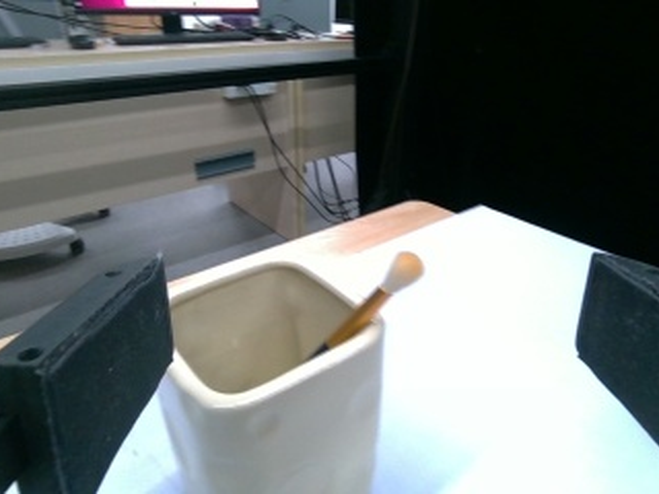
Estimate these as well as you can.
- depth of the brush at (x=375, y=303) (cm): 17
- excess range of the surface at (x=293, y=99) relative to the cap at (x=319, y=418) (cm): not found
- the cup at (x=272, y=410) z distance from camera (cm): 15
- the surface at (x=355, y=410) vs the tape measure at (x=329, y=371) depth delta (cm): tape measure not found
